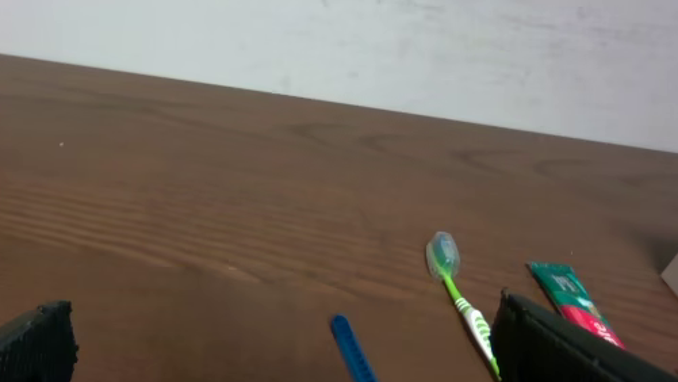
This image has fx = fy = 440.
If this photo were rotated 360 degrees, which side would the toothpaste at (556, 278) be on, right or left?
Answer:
Right
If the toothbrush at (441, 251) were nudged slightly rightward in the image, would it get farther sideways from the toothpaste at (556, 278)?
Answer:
No
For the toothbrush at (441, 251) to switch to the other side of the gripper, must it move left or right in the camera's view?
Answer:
Left
